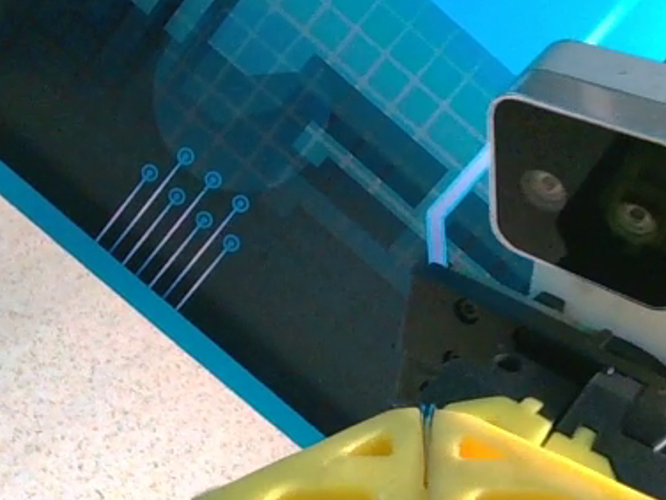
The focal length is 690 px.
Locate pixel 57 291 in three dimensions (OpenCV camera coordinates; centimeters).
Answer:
(-24.0, 3.5, 64.3)

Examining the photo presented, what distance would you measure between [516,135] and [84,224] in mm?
702

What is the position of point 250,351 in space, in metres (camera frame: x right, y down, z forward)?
(-0.085, 0.107, 0.757)

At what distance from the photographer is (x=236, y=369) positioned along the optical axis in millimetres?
752

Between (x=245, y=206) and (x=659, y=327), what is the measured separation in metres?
0.595

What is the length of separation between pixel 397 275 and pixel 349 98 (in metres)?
0.184

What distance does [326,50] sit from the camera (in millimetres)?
665

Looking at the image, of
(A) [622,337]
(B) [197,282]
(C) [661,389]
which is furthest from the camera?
(B) [197,282]

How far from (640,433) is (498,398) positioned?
0.028 meters

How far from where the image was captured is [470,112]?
2.132ft

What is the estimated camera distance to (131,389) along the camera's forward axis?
0.608 meters

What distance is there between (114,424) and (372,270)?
277mm

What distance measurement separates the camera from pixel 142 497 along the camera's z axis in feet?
1.733

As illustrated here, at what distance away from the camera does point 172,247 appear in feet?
2.450

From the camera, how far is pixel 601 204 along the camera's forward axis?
12.3cm

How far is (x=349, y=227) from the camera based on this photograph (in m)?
0.703

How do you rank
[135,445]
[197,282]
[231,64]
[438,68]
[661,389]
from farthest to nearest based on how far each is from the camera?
[197,282], [231,64], [438,68], [135,445], [661,389]

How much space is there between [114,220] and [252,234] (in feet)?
0.490

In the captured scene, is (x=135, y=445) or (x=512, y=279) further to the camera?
(x=512, y=279)

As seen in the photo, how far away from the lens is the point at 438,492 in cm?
7.0

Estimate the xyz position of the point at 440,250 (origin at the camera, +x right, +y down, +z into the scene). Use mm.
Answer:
(108, 1, 689)

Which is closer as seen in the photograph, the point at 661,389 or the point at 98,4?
the point at 661,389
